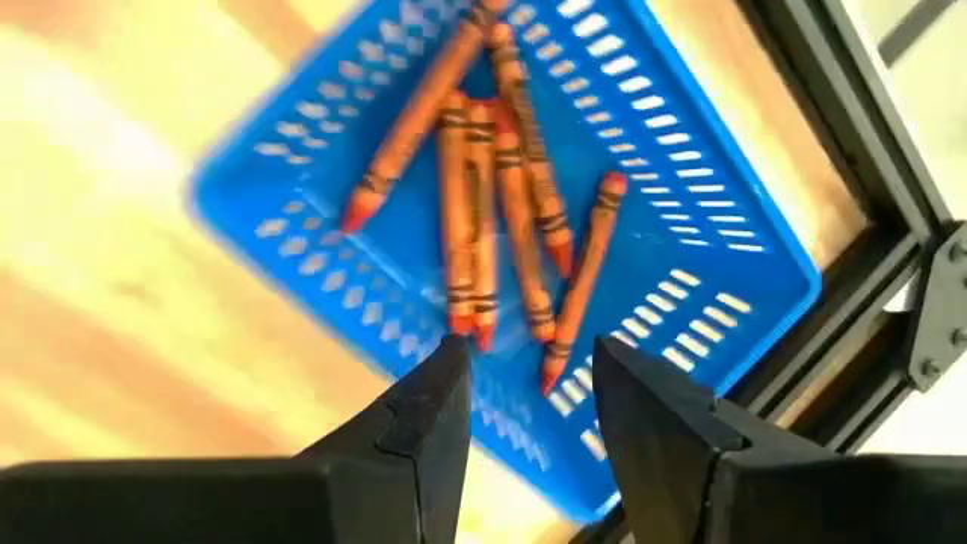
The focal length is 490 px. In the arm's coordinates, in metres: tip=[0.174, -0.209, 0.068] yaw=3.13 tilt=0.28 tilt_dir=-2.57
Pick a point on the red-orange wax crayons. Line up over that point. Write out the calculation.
Red-orange wax crayons: at (463, 212)
Going straight down, the gripper lands at: (476, 282)
Gap right in the image ≈ -0.004 m
Gap up in the image ≈ 0.026 m
Image right, in the arm's axes = (cos(yaw), sin(yaw)) = (cos(3.13), sin(3.13)) = (-1.000, 0.012)
Image up, in the arm's axes = (-sin(yaw), cos(yaw)) = (-0.012, -1.000)
Move = gap right × image right + gap up × image up = -0.004 × (-1.000, 0.012) + 0.026 × (-0.012, -1.000) = (0.004, -0.026) m
Goal = tip + move = (0.174, -0.209) + (0.004, -0.026) = (0.178, -0.235) m
Distance to move = √(0.004² + (-0.026)²) = 0.026 m
Lined up before the move (within 0.02 m)? 0.026 ≥ 0.02, so no
